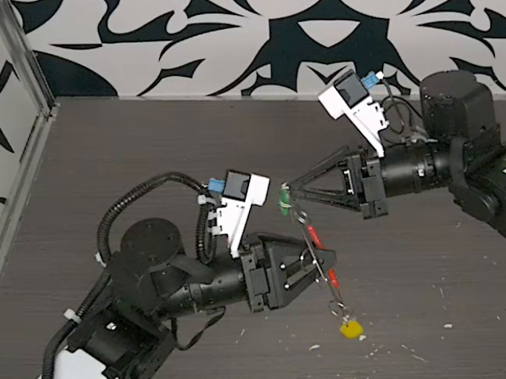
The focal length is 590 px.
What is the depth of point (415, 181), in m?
0.618
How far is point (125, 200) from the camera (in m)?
0.511
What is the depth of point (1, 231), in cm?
109.1
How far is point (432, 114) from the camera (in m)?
0.589
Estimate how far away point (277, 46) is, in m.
1.178
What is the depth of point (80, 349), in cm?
55.0
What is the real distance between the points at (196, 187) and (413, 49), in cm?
68.5
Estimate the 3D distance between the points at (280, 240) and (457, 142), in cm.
23.4
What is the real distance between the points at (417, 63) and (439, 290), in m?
0.485
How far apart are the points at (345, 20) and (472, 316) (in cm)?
58.6
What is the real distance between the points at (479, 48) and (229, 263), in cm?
78.5
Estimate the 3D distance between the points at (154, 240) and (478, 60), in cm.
86.7
